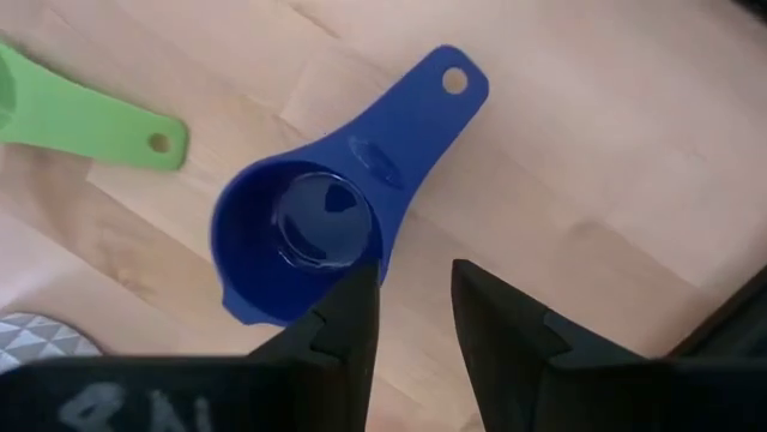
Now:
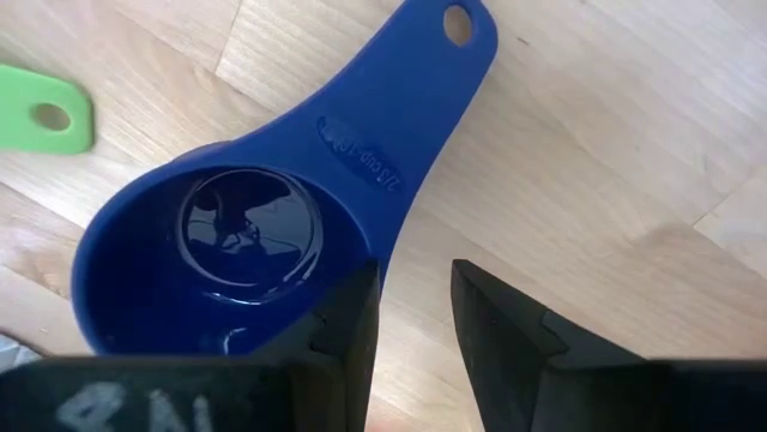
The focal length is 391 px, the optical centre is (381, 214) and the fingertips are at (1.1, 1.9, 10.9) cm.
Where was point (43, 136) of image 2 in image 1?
[152, 156]
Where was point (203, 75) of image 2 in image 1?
[270, 118]
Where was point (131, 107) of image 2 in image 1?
[214, 138]
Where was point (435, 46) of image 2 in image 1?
[436, 93]
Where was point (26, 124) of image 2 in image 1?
[143, 147]
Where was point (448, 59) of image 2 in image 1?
[445, 102]
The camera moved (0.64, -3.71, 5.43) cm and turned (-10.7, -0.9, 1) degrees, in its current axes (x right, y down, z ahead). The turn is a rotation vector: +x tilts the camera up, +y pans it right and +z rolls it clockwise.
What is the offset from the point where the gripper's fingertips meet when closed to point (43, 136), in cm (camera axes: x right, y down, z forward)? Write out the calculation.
Same point in image 1: (152, 156)
Lens distortion: small
Corrected for the turn = (152, 156) rotated by (10.7, 0.9, -1) degrees = (148, 83)
Disparity in x = 148 - 43 = 105 px
Pixels from centre = 148 - 381 = -233 px
Depth = (focal length * move right - pixels from centre * move ahead) / disparity = (391 * 0.64 - (-233) * 5.43) / 105 = (250.24 - (-1265.19)) / 105 = 1515.43 / 105 = 14.4 cm
Right of the camera ~ -12.6 cm
Down from the camera ~ -2.9 cm
Offset = (right, down, depth) - fingertips = (-12.6, -2.9, 14.4) - (1.1, 1.9, 10.9) = (-13.7, -4.8, 3.5) cm
Is that point where the fingertips would close? no
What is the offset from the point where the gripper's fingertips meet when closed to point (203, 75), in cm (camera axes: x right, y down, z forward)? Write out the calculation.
Same point in image 1: (270, 118)
Lens distortion: small
Corrected for the turn = (270, 118) rotated by (10.7, 0.9, -1) degrees = (267, 39)
Disparity in x = 267 - 203 = 64 px
Pixels from centre = 267 - 381 = -114 px
Depth = (focal length * move right - pixels from centre * move ahead) / disparity = (391 * 0.64 - (-114) * 5.43) / 64 = (250.24 - (-619.02)) / 64 = 869.26 / 64 = 13.6 cm
Right of the camera = (x - centre x) * depth / focal length = (203 - 381) * 13.6 / 391 = -6.2 cm
Down from the camera = (y - centre y) * depth / focal length = (75 - 214) * 13.6 / 391 = -4.8 cm
Offset = (right, down, depth) - fingertips = (-6.2, -4.8, 13.6) - (1.1, 1.9, 10.9) = (-7.3, -6.7, 2.7) cm
Is that point where the fingertips would close? no
